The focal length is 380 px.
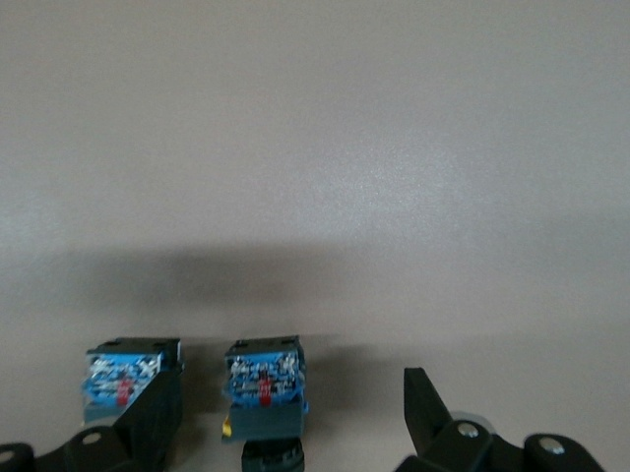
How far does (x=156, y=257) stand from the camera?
0.191 meters

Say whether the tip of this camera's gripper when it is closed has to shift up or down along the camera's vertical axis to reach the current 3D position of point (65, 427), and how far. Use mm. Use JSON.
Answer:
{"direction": "down", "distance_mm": 36}

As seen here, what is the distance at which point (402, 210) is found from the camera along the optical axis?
0.192m

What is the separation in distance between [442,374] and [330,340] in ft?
0.196

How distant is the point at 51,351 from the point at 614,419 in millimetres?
289

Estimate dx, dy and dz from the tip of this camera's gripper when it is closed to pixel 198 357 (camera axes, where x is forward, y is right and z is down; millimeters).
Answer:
(28, -49, 1)

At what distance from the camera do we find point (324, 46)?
0.190 metres

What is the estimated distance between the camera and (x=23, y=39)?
18.8cm

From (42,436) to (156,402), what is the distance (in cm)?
11.6

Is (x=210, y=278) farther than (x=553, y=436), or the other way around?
(x=210, y=278)

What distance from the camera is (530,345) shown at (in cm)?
19.3

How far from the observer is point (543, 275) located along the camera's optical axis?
0.193 metres

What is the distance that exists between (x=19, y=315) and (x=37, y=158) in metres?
0.079

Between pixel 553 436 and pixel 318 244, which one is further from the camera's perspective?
pixel 318 244

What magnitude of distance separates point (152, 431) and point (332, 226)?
115 mm

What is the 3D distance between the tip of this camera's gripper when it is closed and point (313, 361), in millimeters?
30

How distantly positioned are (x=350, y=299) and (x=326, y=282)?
15 mm

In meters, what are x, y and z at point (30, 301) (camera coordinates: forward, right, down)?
(0.190, -0.145, 0.032)

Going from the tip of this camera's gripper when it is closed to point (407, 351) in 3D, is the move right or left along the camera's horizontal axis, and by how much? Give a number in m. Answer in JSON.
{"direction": "right", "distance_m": 0.056}

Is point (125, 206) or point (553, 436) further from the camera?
point (125, 206)

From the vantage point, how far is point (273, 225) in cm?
19.1

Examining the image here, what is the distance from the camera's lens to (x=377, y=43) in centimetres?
19.0

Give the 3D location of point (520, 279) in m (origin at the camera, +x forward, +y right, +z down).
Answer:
(0.193, 0.103, 0.022)

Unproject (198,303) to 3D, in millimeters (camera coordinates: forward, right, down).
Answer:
(191, -60, 33)

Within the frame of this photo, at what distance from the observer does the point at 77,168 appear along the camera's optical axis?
18.9cm
